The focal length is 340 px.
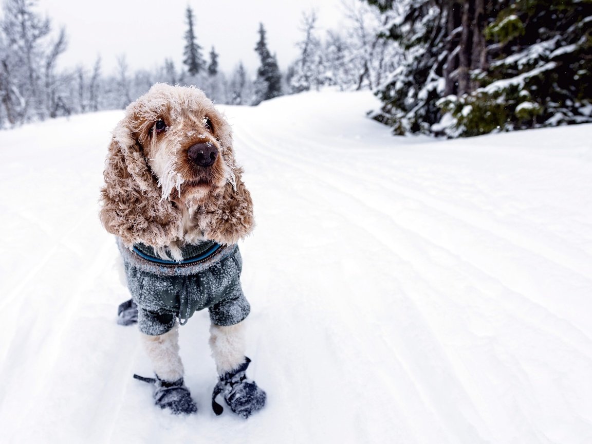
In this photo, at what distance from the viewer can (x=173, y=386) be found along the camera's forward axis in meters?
1.96

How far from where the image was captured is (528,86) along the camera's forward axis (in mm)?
7145

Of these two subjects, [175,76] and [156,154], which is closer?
[156,154]

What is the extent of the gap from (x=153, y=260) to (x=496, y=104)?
8157 millimetres

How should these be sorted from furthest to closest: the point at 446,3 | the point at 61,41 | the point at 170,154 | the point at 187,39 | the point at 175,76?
the point at 175,76, the point at 187,39, the point at 61,41, the point at 446,3, the point at 170,154

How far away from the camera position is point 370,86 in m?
36.8

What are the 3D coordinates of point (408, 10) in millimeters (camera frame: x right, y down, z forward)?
(3571, -6741, 10781)

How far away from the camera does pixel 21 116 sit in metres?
23.4

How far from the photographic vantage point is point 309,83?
47875mm

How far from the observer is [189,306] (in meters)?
1.86

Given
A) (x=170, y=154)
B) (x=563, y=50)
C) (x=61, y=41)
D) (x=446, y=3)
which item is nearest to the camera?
(x=170, y=154)

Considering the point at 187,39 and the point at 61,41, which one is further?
the point at 187,39

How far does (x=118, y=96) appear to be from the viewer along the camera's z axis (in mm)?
64062

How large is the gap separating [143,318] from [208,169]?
945 millimetres

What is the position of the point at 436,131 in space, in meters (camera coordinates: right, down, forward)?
(4.30, -2.78, 10.41)

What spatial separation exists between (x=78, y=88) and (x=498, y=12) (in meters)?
66.3

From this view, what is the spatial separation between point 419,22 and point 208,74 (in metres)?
49.7

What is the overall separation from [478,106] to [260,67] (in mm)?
40972

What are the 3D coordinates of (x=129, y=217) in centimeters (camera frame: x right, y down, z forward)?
(-82, -2, 167)

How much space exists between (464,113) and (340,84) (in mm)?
46132

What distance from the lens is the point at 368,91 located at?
83.5 ft

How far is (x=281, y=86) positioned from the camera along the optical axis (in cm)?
4638

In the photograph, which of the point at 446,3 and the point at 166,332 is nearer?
the point at 166,332
